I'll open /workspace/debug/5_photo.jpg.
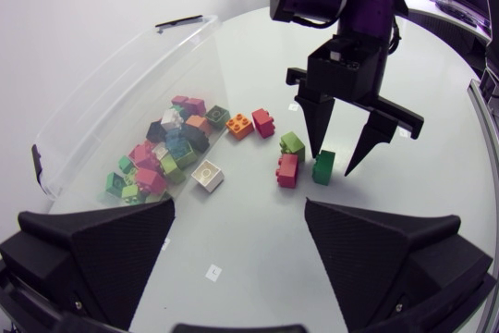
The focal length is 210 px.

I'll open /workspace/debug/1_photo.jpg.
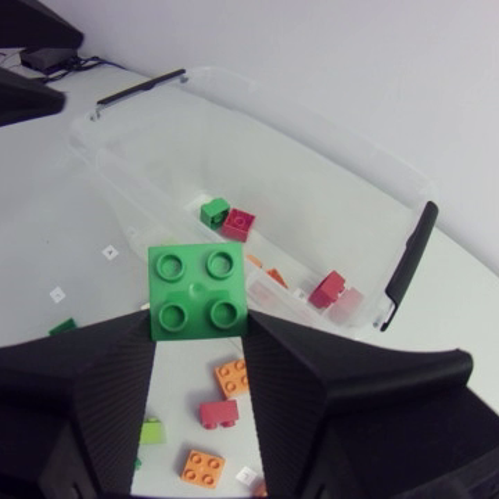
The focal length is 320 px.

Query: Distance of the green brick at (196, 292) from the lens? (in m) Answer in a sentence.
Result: The depth is 0.097 m.
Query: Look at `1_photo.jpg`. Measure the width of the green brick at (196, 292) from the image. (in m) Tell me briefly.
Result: Around 0.030 m, I'd say.
